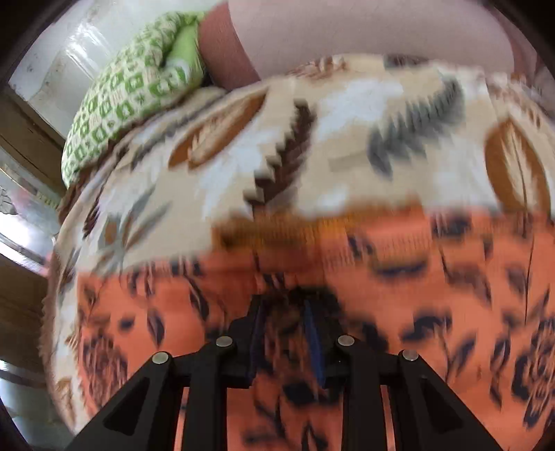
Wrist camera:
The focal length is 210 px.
The camera is separated from point <223, 355> by 67 millimetres.
Looking through the camera, point <399, 194> is about 130 millimetres away.
From the viewpoint of this photo, point <200, 115> is 280 millimetres away.
Looking through the camera, point <319, 118> is about 186 millimetres away.
